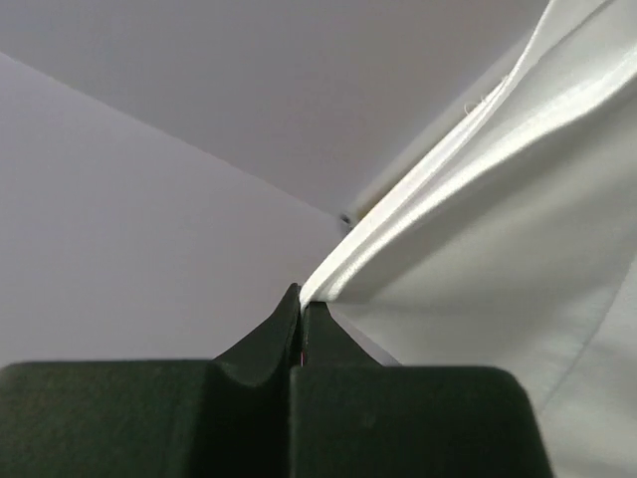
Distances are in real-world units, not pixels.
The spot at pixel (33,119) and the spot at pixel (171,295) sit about 30 centimeters from each other.
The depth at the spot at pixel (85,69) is 57 centimeters.
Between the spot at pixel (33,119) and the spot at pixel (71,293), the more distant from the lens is the spot at pixel (33,119).
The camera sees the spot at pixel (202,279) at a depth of 57 centimeters.
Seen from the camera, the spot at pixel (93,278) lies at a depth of 47 centimeters.
